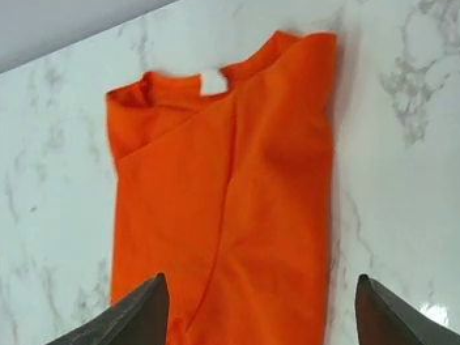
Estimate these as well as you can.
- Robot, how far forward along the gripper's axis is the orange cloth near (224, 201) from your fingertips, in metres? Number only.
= 0.165
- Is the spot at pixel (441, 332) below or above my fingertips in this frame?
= below
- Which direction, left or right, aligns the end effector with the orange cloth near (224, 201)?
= left
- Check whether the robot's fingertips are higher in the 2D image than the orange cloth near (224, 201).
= no
